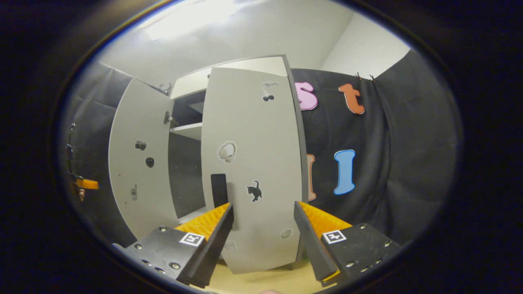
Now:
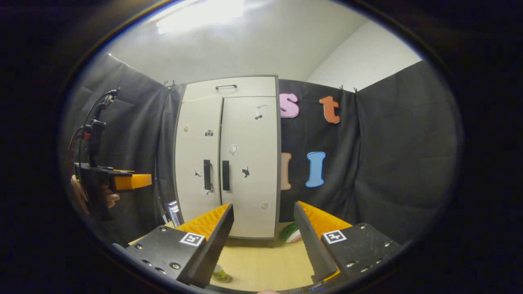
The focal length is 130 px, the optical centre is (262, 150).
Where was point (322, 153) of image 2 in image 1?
[351, 151]
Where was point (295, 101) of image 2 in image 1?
[310, 90]
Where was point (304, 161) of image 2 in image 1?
[331, 163]
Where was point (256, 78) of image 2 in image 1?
[259, 59]
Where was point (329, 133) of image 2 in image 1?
[356, 126]
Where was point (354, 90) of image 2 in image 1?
[371, 77]
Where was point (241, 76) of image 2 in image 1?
[240, 60]
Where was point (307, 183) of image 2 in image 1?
[336, 190]
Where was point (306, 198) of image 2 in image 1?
[333, 208]
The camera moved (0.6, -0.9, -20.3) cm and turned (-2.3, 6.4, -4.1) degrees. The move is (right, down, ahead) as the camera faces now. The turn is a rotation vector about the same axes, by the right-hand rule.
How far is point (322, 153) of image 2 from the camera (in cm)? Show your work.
In image 1: (351, 151)
Lens distortion: too large to triangulate
Estimated depth ≈ 93.9 cm
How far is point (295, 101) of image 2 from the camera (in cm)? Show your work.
In image 1: (310, 90)
Lens distortion: too large to triangulate
Estimated depth ≈ 93.6 cm
